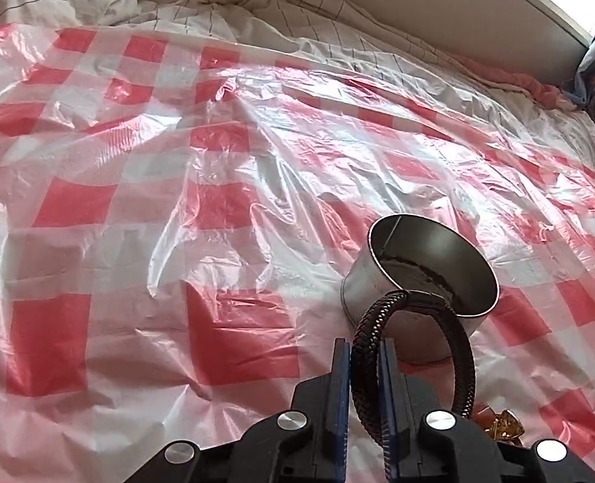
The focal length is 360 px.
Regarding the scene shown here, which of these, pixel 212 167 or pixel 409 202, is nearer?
pixel 212 167

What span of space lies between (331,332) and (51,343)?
160 millimetres

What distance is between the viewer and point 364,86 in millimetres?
548

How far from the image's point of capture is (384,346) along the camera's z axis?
11.4cm

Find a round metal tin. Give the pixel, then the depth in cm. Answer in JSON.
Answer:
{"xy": [422, 280], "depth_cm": 27.0}

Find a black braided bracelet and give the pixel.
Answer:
[459,346]

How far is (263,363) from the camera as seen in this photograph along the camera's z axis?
0.177 metres

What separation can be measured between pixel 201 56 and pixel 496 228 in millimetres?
453

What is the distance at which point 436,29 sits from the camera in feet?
3.122

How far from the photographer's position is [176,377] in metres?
0.158

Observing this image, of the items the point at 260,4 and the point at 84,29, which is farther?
the point at 260,4

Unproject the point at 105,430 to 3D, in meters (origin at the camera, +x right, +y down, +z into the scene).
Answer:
(-0.091, 0.082, 0.132)

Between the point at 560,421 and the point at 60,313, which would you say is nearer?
the point at 60,313

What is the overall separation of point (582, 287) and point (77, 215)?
1.538ft

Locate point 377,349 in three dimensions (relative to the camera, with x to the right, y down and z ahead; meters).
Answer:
(0.026, 0.036, 0.115)

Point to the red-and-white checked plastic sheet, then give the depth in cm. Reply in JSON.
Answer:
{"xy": [123, 240], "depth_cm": 20.5}

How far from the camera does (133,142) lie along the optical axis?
0.298m

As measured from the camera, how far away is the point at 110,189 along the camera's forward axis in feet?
0.796

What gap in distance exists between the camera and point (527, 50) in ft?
3.291

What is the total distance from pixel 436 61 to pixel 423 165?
747 millimetres
